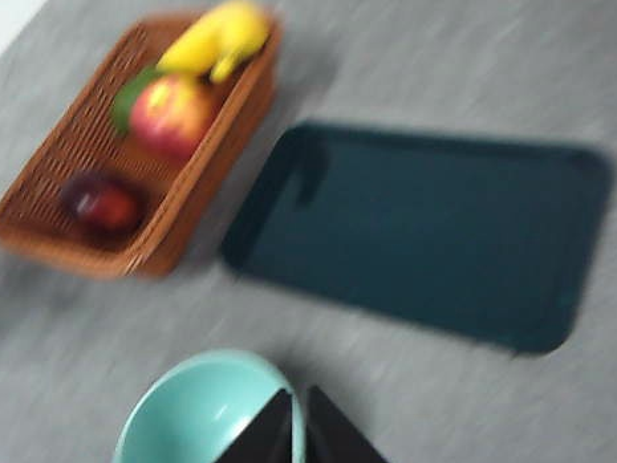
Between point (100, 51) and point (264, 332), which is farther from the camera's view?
point (100, 51)

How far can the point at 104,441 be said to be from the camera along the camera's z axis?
430mm

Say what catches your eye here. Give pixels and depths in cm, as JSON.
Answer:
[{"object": "dark tray", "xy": [418, 232], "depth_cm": 43.3}]

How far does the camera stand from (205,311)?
0.465 metres

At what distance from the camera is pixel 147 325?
1.563 feet

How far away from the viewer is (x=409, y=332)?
39.6cm

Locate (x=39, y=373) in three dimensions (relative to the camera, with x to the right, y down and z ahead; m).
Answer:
(-0.223, 0.118, 0.488)

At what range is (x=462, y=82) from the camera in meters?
0.503

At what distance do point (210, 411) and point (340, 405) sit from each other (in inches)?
3.50

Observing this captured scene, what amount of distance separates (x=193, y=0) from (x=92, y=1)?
0.595ft

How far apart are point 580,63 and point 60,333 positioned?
0.473m

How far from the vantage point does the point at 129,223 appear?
20.11 inches

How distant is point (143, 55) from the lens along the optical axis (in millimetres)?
619

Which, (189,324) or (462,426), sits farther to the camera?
(189,324)

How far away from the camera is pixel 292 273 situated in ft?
1.481

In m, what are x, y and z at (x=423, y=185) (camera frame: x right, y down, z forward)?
(0.087, -0.035, 0.456)

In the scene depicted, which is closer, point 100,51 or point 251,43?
point 251,43

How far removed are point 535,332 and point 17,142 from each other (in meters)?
0.599
